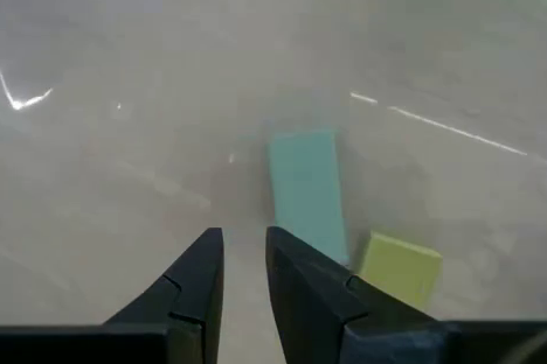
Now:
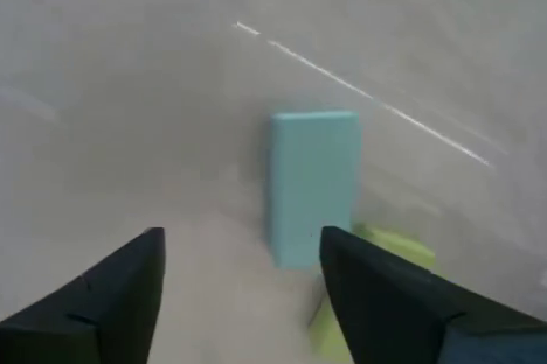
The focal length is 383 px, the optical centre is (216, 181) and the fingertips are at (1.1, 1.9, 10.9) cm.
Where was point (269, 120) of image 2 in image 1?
[266, 144]
